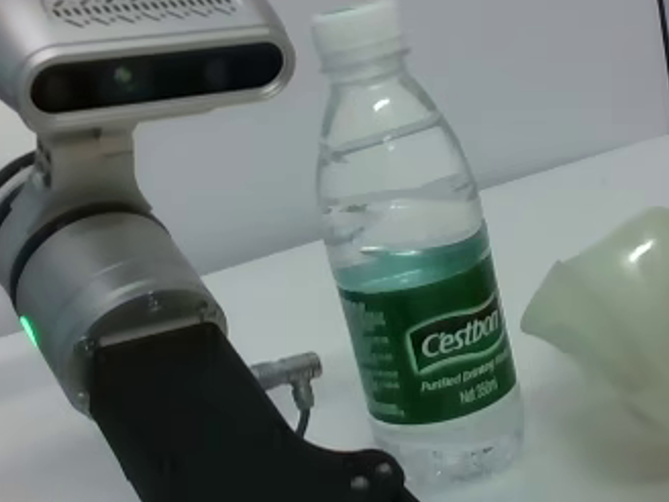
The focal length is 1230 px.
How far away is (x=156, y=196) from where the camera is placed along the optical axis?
2.840ft

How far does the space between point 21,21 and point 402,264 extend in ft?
0.509

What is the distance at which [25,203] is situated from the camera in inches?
16.38

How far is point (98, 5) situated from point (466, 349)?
17.8 cm

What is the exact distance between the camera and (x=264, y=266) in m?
0.841

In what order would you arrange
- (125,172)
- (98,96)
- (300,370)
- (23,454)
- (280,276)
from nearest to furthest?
(98,96), (125,172), (300,370), (23,454), (280,276)

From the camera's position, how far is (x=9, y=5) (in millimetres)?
350

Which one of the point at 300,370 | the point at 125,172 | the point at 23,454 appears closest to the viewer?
the point at 125,172

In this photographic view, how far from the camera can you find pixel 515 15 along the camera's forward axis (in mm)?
884

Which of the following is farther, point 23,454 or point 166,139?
point 166,139

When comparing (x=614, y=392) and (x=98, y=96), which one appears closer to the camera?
(x=98, y=96)

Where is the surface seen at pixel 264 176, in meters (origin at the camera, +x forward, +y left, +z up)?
(0.876, 0.049, 0.052)

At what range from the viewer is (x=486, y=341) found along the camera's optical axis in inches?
17.73

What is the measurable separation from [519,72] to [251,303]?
0.277 m

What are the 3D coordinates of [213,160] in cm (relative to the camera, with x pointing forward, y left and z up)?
(86.5, 8.3, 6.2)

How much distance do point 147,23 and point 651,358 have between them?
253mm

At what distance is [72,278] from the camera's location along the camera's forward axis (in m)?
0.394

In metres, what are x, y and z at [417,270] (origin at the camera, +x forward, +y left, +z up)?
(0.436, -0.029, -0.007)

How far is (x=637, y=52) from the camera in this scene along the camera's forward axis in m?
0.908

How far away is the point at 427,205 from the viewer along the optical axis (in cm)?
43.5

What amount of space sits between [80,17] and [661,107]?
0.656 metres

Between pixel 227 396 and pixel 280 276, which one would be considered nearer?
pixel 227 396

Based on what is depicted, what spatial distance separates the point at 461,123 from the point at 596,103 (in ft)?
0.344
